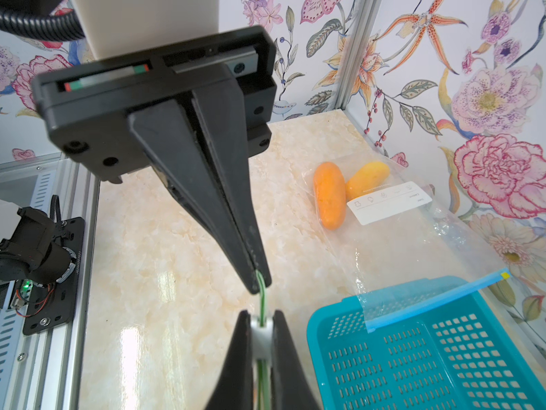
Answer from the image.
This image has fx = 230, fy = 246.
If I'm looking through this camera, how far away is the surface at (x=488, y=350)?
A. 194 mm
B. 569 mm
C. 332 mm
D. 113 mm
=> C. 332 mm
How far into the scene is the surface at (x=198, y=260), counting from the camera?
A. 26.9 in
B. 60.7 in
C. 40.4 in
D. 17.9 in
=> D. 17.9 in
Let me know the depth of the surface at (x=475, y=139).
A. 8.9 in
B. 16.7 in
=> B. 16.7 in
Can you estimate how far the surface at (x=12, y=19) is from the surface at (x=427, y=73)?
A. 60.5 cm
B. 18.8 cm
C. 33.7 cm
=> A. 60.5 cm
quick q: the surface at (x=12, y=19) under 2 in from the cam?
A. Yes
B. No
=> B. No
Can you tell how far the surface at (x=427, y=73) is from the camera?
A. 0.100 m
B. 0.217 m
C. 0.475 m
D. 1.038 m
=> C. 0.475 m
